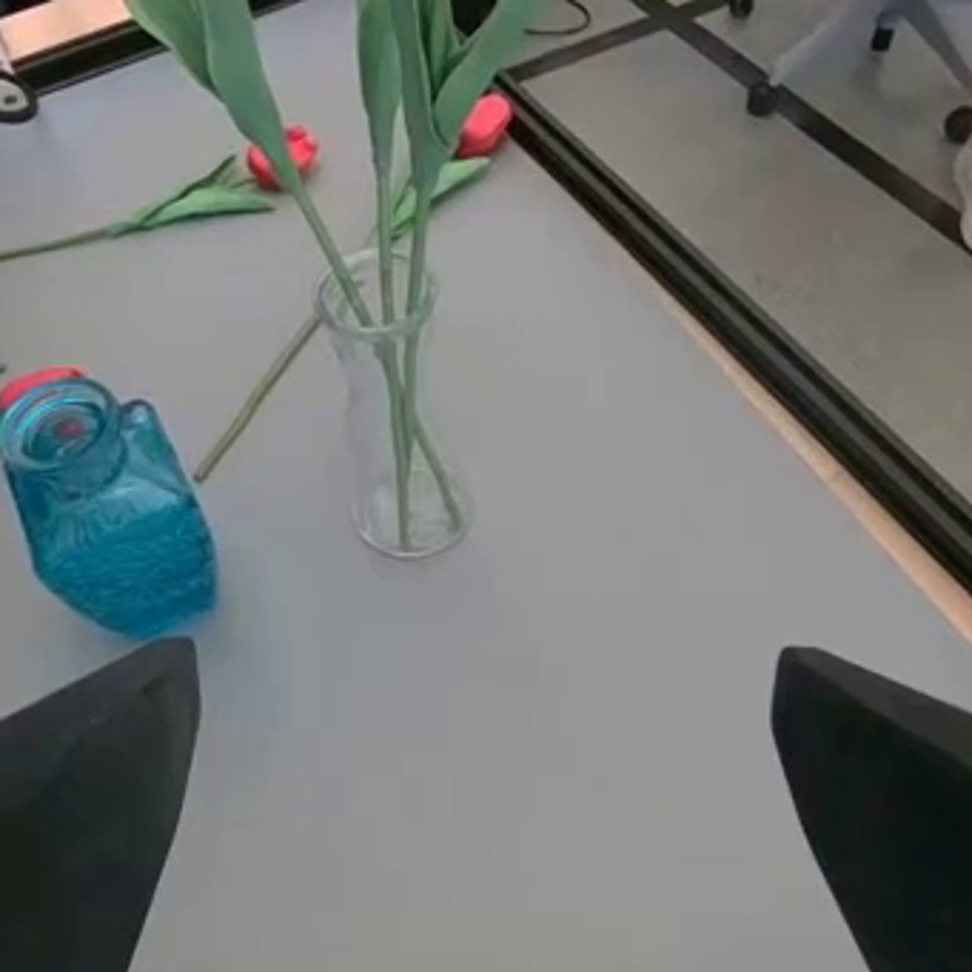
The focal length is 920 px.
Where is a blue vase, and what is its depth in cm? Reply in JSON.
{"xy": [109, 511], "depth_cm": 34.4}
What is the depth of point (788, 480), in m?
0.441
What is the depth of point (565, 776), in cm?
37.6
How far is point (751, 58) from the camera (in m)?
2.052
